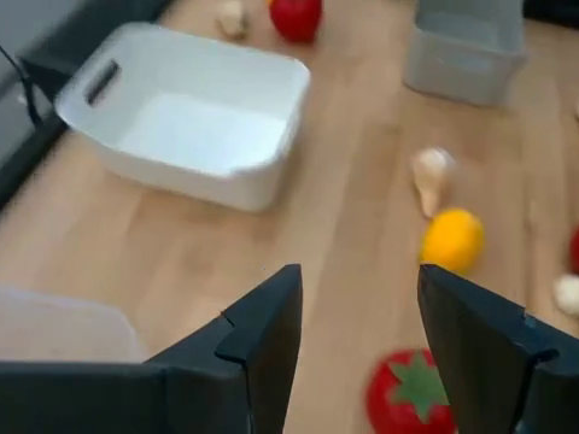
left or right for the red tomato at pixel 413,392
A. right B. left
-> A
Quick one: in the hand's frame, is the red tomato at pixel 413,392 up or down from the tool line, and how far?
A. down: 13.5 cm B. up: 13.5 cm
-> A
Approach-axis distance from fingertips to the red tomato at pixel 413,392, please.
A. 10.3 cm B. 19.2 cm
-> A
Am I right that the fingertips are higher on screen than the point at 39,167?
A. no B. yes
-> A
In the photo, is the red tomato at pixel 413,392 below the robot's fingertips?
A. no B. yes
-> B
